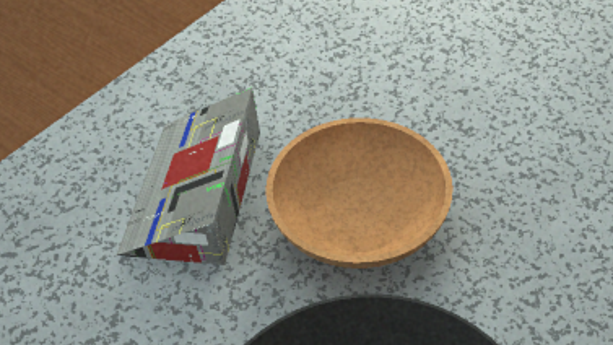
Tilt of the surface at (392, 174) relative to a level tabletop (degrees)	37
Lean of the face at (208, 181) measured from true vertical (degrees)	58
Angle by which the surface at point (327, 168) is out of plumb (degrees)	50
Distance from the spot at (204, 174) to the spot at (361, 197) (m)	0.11
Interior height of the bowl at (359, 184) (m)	0.03
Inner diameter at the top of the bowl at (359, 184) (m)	0.12
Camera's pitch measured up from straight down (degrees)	41
